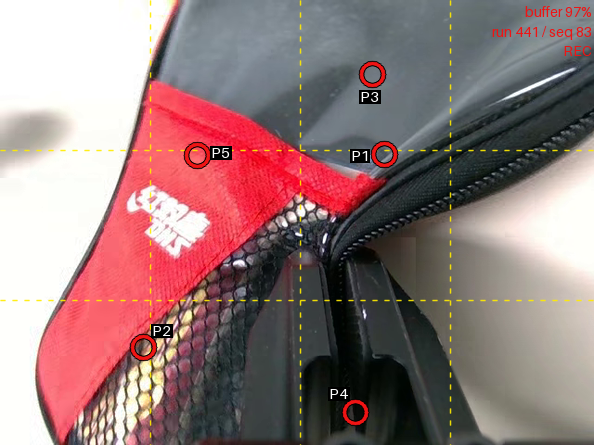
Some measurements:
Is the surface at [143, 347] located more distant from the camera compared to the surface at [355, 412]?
Yes.
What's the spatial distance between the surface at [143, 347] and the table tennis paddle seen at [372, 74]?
0.103 m.
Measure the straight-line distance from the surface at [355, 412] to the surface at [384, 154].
0.062 m.
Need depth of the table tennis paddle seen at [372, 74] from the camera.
0.105 m.
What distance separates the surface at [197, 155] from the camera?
0.119 m.
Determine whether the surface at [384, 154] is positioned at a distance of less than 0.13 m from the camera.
Yes.
